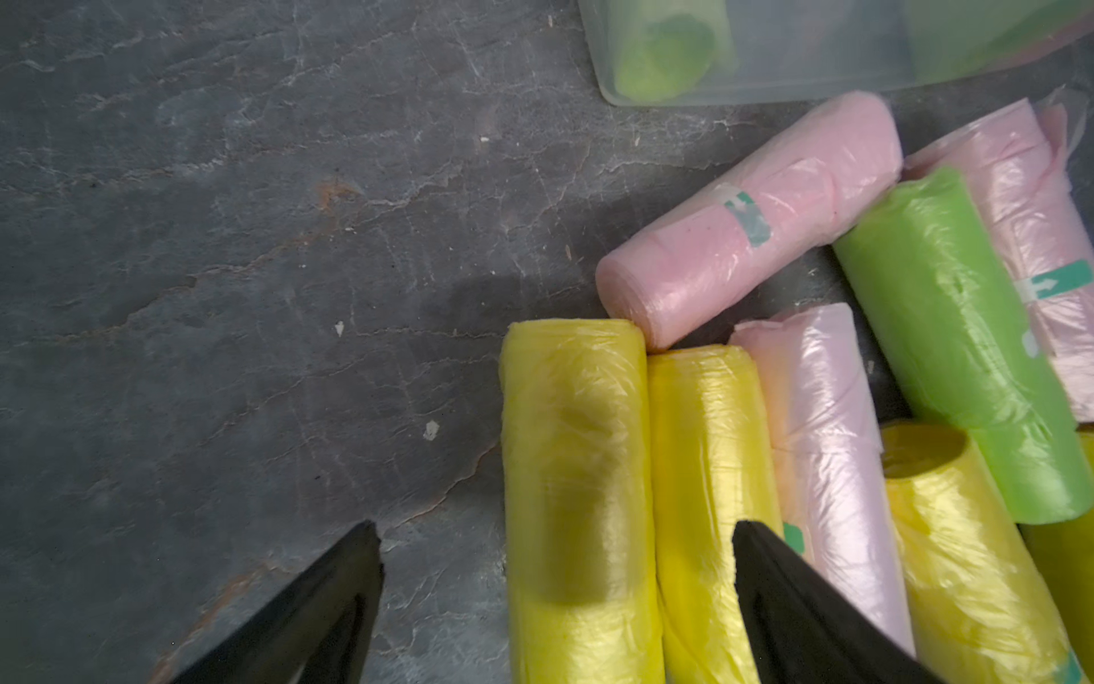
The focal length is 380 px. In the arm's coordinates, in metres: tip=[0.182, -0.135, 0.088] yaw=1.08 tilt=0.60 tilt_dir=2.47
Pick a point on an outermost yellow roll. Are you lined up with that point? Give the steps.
Outermost yellow roll: pixel (574, 473)
Spot straight below the gripper: (539, 503)
Offset right in the picture ≈ 0.012 m
Offset up in the picture ≈ 0.010 m
Picture right, in the arm's axes = (cos(yaw), sin(yaw)) = (cos(1.08), sin(1.08)) = (0.471, 0.882)
Picture up, in the arm's axes = (-sin(yaw), cos(yaw)) = (-0.882, 0.471)
Move = offset right × picture right + offset up × picture up = 0.012 × (0.471, 0.882) + 0.010 × (-0.882, 0.471) = (-0.003, 0.015) m
Target = tip + move = (0.182, -0.135) + (-0.003, 0.015) = (0.179, -0.120) m
Length of the move = √((-0.003)² + 0.015²) = 0.015 m
Lined up (within 0.02 m)? 0.015 < 0.02, so yes
